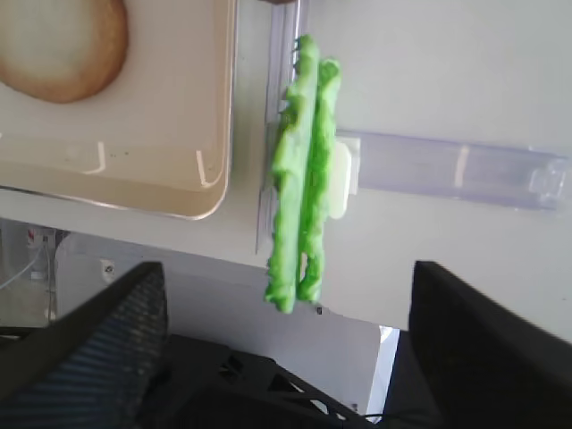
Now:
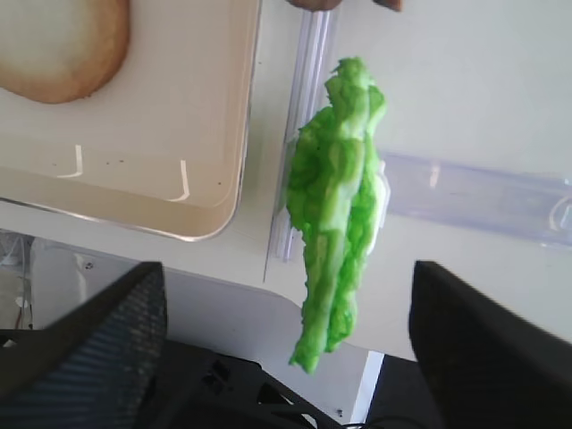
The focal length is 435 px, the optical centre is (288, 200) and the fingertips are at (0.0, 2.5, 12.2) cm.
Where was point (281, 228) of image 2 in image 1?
[268, 204]
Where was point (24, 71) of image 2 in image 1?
[38, 75]
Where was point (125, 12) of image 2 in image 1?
[123, 19]
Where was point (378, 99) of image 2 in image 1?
[333, 72]
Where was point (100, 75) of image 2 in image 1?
[104, 75]
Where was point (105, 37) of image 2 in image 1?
[105, 41]
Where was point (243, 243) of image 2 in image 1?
[236, 222]
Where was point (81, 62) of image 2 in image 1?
[87, 64]
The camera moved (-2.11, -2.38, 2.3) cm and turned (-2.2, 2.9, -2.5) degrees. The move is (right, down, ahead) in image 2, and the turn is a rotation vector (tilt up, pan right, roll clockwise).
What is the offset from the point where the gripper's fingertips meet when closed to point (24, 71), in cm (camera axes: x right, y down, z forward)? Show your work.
In image 1: (38, 75)
Lens distortion: small
Corrected for the turn = (38, 75) rotated by (2.2, -2.9, 2.5) degrees = (11, 41)
Shift in y = 41 − 71 = -30 px
Pixels from centre = 41 − 200 = -159 px
Depth = (focal length × move down − pixels from centre × move ahead) / shift = (435 × (-2.38) − (-159) × 2.3) / (-30) = (-1035.3 − (-365.7)) / (-30) = -669.6 / (-30) = 22.3 cm
Right of the camera ≈ -13.4 cm
Down from the camera ≈ -6.5 cm
Offset = (right, down, depth) − fingertips = (-13.4, -6.5, 22.3) − (0.0, 2.5, 12.2) = (-13.4, -9.0, 10.1) cm
Between the fingers? no
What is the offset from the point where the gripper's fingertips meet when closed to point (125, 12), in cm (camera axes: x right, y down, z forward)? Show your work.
In image 1: (123, 19)
Lens distortion: small
Corrected for the turn = (123, 19) rotated by (2.2, -2.9, 2.5) degrees = (103, -13)
Shift in y = -13 − 12 = -25 px
Pixels from centre = -13 − 200 = -213 px
Depth = (focal length × move down − pixels from centre × move ahead) / shift = (435 × (-2.38) − (-213) × 2.3) / (-25) = (-1035.3 − (-489.9)) / (-25) = -545.4 / (-25) = 21.8 cm
Right of the camera ≈ -8.0 cm
Down from the camera ≈ -9.3 cm
Offset = (right, down, depth) − fingertips = (-8.0, -9.3, 21.8) − (0.0, 2.5, 12.2) = (-8.0, -11.8, 9.6) cm
Between the fingers? no
